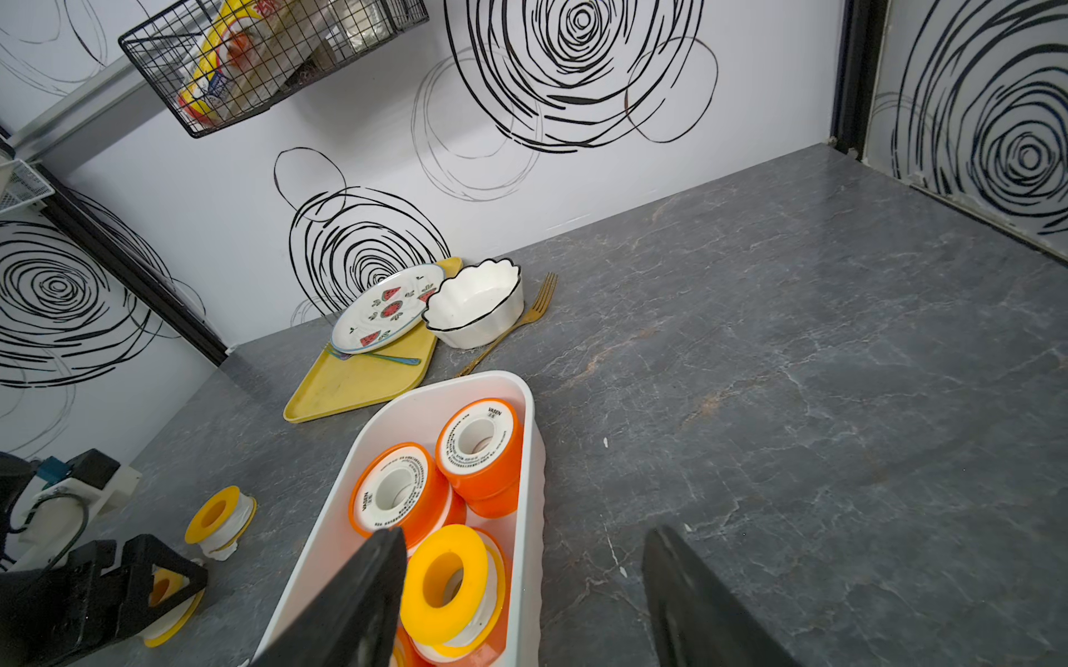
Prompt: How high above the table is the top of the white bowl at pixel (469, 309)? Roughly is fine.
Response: 2 inches.

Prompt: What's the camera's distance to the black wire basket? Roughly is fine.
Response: 14 inches.

